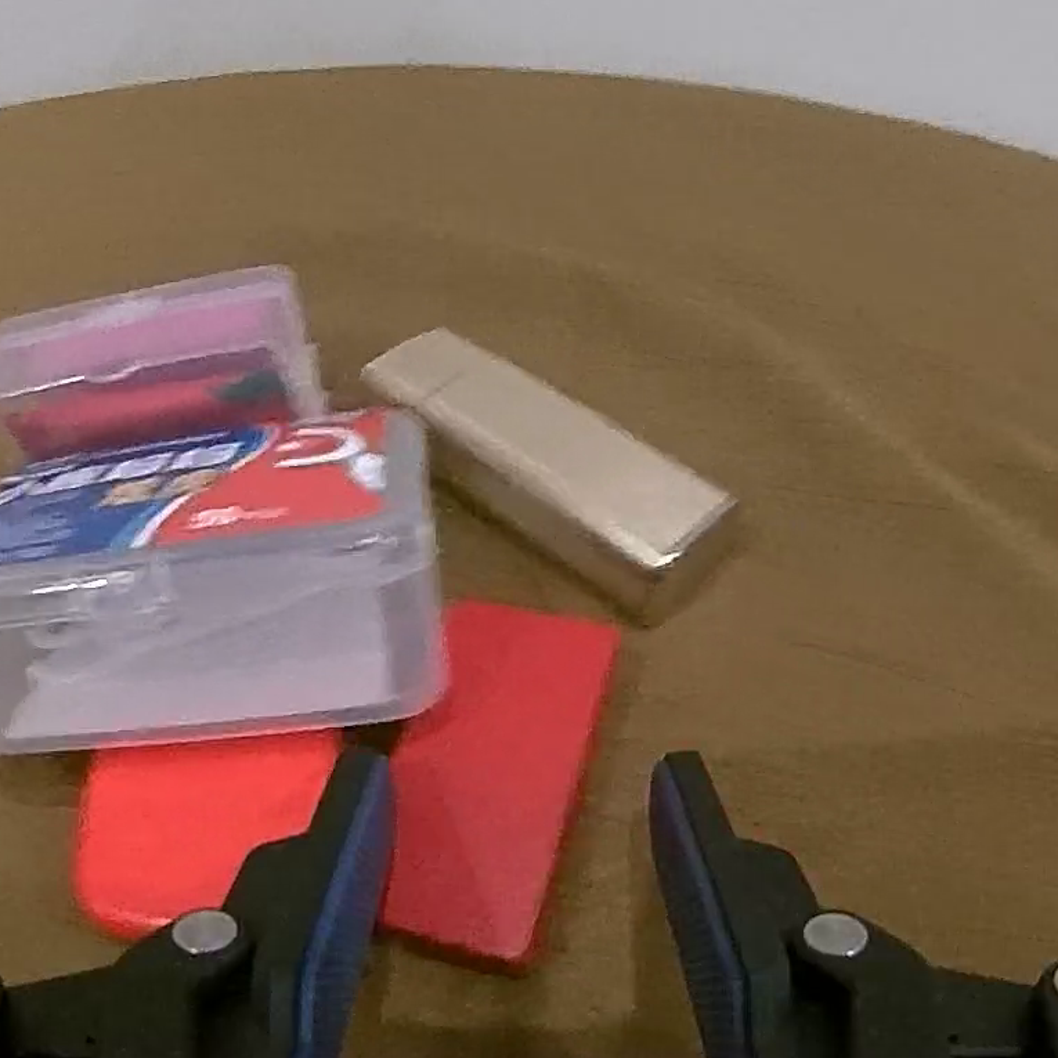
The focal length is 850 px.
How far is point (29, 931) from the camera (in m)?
0.125
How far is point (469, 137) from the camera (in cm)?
33.5
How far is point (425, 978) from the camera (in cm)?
12.3
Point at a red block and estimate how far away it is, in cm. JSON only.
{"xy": [490, 764], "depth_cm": 13.4}
